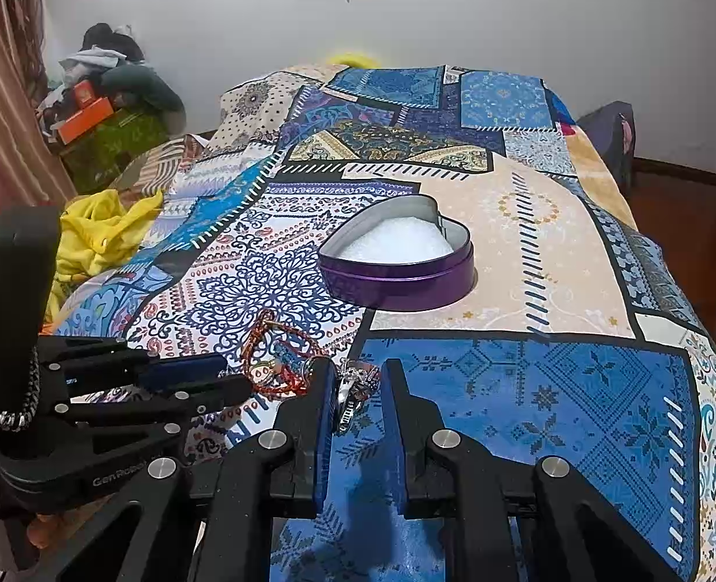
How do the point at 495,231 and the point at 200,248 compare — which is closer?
the point at 495,231

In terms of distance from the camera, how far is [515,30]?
1.040 meters

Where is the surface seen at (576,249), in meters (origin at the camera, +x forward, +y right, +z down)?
(0.226, 0.160, -0.029)

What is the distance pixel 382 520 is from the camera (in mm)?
128

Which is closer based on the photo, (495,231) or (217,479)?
(217,479)

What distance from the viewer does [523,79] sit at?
62.9cm

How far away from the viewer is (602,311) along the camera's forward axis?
179mm

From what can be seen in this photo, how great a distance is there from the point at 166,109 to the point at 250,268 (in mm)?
1722

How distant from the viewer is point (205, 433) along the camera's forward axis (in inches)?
6.99

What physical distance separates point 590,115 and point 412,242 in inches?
58.05

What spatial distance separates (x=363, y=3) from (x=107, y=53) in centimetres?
123.2

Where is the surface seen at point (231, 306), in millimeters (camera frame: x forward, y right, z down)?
(262, -96, 12)

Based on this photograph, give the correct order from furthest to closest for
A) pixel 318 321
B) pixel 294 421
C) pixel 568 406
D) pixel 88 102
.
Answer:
pixel 88 102, pixel 318 321, pixel 568 406, pixel 294 421

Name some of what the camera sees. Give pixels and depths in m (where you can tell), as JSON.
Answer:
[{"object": "yellow cloth", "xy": [97, 236], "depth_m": 0.561}, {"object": "silver trinket", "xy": [355, 392]}]

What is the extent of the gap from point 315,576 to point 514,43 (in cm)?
160.8

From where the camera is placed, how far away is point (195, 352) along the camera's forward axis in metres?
0.219

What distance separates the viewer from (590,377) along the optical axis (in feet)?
0.490

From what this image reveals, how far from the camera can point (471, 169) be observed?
13.94 inches
